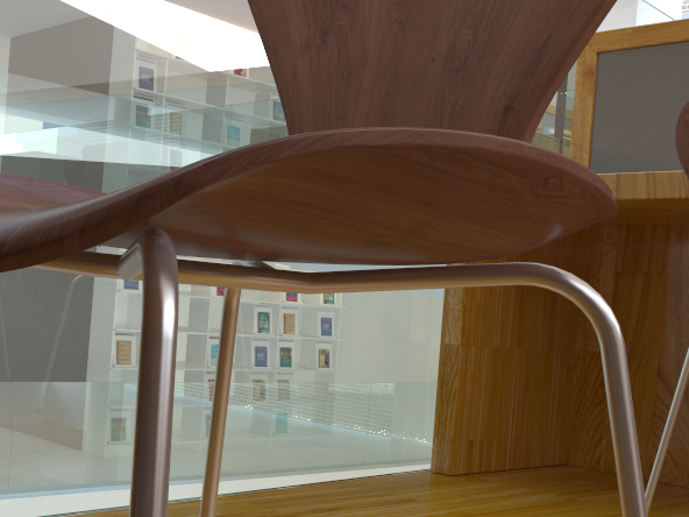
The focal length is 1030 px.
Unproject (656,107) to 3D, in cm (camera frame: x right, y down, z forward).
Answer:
(70, -34, 242)

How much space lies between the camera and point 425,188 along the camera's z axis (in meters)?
0.39

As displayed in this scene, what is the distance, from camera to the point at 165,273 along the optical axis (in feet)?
1.10

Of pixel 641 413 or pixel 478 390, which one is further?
pixel 641 413

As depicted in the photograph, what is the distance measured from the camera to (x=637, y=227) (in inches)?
93.7

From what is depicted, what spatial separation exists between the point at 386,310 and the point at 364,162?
167 cm

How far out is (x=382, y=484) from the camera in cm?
194

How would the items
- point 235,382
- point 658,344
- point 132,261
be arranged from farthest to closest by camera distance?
point 658,344 > point 235,382 > point 132,261

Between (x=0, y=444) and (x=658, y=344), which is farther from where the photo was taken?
(x=658, y=344)

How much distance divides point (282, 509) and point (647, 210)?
3.08ft

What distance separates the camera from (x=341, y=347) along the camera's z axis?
1.92 m

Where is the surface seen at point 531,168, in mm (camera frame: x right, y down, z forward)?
(72, -35, 412)

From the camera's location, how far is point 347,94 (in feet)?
2.25

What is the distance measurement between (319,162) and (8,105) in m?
1.09

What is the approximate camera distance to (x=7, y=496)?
4.44 feet

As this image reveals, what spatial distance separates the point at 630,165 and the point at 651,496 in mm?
1043

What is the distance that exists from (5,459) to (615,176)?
3.87 ft

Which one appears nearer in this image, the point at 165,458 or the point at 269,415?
the point at 165,458

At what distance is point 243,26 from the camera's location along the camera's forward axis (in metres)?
9.33

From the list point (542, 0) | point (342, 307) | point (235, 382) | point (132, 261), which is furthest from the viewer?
point (342, 307)

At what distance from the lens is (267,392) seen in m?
1.76

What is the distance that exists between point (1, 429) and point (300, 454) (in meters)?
0.63

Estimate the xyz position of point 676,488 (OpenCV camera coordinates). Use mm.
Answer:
(696, 485, 2233)
